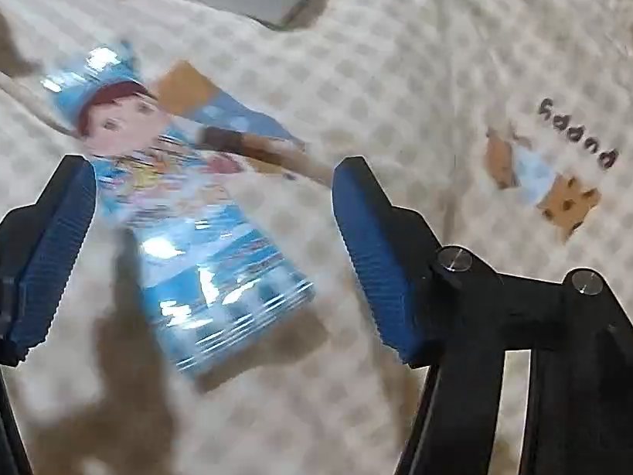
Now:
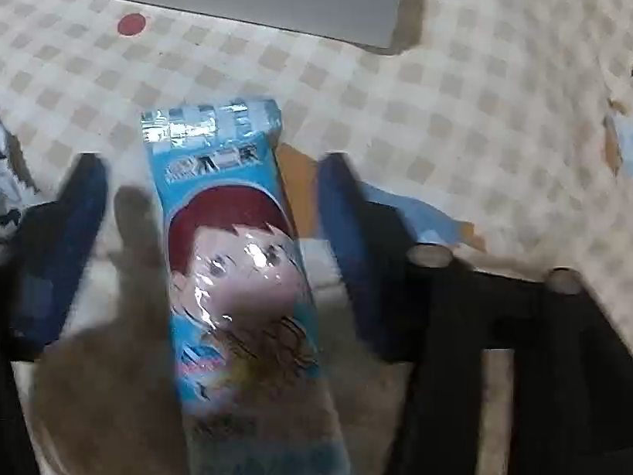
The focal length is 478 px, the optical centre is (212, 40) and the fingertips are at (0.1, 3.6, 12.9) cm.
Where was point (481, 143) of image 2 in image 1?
[333, 92]
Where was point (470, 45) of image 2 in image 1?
[348, 34]
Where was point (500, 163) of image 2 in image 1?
[348, 110]
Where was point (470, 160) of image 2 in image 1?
[321, 101]
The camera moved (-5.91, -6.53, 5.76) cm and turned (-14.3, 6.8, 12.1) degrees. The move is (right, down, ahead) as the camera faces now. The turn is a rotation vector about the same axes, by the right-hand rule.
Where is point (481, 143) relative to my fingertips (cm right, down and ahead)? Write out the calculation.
Match in image 1: (333, 92)
Lens distortion: too large to triangulate
Depth ≈ 12.8 cm
Right of the camera ≈ 8.3 cm
Down from the camera ≈ 3.2 cm
From the fingertips = (right, down, depth) − fingertips = (8.3, 3.2, 12.8) − (0.1, 3.6, 12.9) = (8.2, -0.4, -0.1) cm
Would closing now pinch that exact spot? no
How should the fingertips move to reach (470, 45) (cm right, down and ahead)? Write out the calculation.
Match in image 1: (348, 34)
Lens distortion: too large to triangulate
Depth ≈ 14.5 cm
Right of the camera ≈ 8.7 cm
Down from the camera ≈ 0.2 cm
From the fingertips = (right, down, depth) − fingertips = (8.7, 0.2, 14.5) − (0.1, 3.6, 12.9) = (8.6, -3.4, 1.6) cm
Would closing now pinch that exact spot? no
